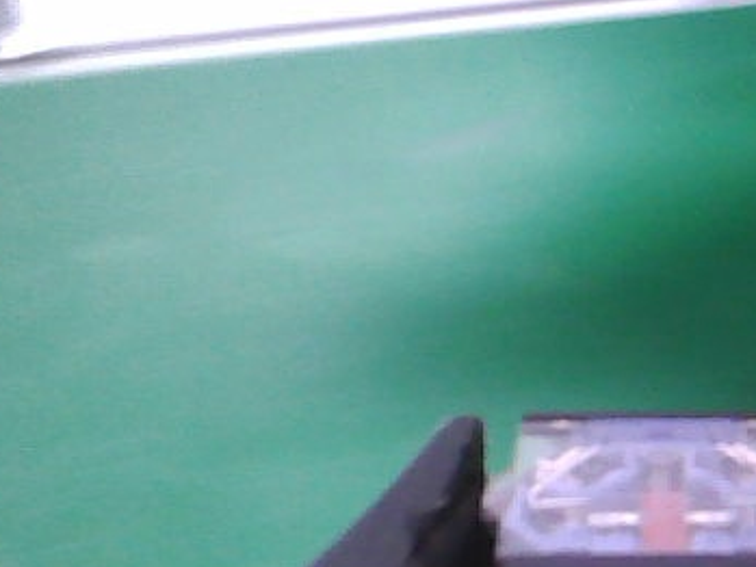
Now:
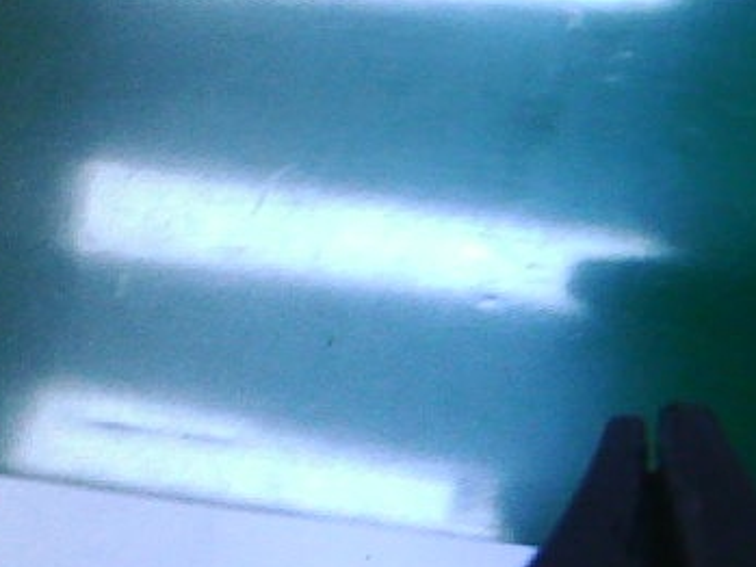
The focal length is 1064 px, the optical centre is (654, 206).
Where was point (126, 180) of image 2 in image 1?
out of view
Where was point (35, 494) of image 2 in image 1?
out of view
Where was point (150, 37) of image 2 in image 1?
out of view
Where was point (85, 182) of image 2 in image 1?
out of view
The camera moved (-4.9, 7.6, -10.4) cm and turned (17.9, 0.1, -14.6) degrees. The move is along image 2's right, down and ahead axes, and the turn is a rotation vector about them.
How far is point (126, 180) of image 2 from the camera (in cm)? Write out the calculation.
Same point in image 1: out of view, so can't triangulate
Estimated depth ≈ 26.9 cm
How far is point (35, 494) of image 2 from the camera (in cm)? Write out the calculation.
Same point in image 1: out of view, so can't triangulate
Estimated depth ≈ 33.1 cm
